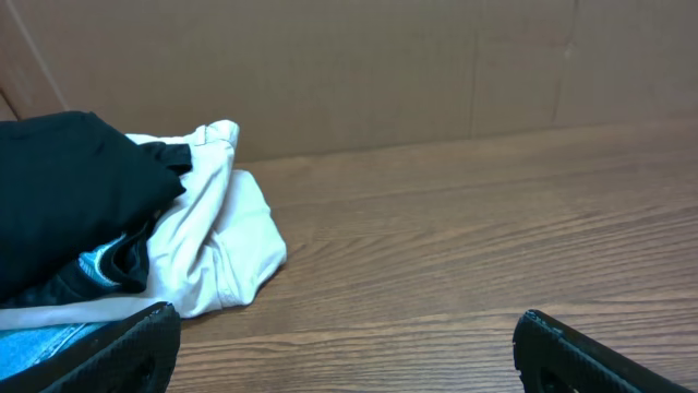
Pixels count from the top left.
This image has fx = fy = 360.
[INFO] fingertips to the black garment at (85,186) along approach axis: 20.3 centimetres.
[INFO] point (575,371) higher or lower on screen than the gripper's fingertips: Lower.
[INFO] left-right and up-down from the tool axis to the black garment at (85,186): Left by 22.7 centimetres, down by 5.2 centimetres.
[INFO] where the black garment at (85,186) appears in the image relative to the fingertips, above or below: Above.
